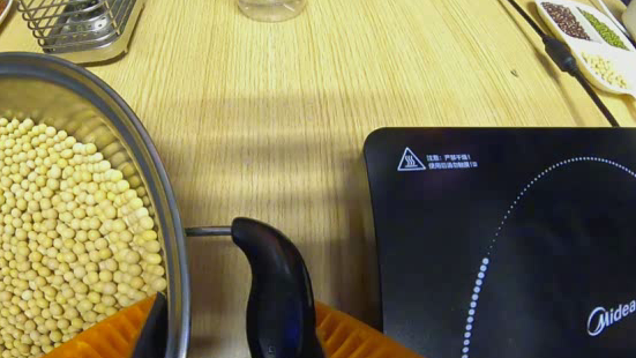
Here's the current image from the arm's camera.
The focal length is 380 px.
**Which is the far one, the spot at pixel (82, 266) or the spot at pixel (181, 170)?**
spot at pixel (181, 170)

**When you look at this photo, can you tell me which of the two, the spot at pixel (237, 326) or the spot at pixel (503, 58), is positioned farther away from the camera that took it?**
spot at pixel (503, 58)

**what depth is the black induction cooktop at pixel (519, 239) at
(Unit: cm) Just the number.**
15.6

**I'd like the distance from the camera to the spot at pixel (493, 202). (Unit: cm) Just the number.**
16.4

**Could you estimate how far the spot at pixel (276, 90) is from the camera (cm)? Just the number.**
24.6

**What distance is the spot at pixel (352, 323) from the camera at (cm)? Just the number.**
12.5

